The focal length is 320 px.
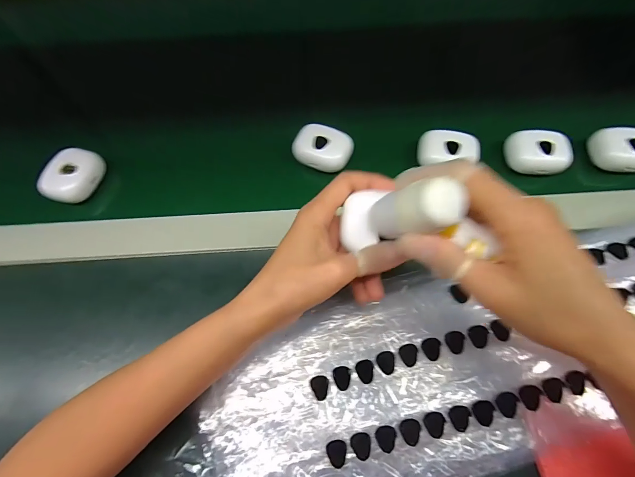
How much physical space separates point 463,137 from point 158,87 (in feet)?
2.382

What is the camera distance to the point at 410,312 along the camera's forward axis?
27.5 cm

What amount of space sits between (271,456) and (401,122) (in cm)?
88.5

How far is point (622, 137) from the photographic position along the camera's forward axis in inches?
12.75

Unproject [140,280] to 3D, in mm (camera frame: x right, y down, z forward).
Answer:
(-168, 39, 300)

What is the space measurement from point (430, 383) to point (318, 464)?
0.104 metres

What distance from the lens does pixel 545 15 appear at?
25.85 inches

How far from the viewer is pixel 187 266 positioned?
30.3cm

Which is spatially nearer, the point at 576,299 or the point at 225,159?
the point at 576,299

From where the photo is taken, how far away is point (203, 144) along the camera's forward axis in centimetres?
86.9

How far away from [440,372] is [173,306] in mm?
240

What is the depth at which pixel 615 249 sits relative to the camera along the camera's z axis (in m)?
0.273

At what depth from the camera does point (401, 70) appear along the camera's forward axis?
850 mm

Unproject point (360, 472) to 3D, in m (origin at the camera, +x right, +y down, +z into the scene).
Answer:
(0.032, 0.174, 0.235)

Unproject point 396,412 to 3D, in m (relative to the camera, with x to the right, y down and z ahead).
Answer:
(0.061, 0.134, 0.243)

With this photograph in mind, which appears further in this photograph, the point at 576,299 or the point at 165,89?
the point at 165,89

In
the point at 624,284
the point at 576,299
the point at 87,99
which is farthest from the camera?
the point at 87,99

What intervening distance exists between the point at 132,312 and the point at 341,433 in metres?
0.211

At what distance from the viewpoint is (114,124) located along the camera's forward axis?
2.438 ft

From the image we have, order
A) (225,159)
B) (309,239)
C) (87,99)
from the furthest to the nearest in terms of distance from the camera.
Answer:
(225,159) > (87,99) > (309,239)

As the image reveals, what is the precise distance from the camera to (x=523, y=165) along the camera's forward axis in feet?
1.079

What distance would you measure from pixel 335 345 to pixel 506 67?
2.682 ft

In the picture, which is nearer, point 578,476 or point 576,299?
point 576,299
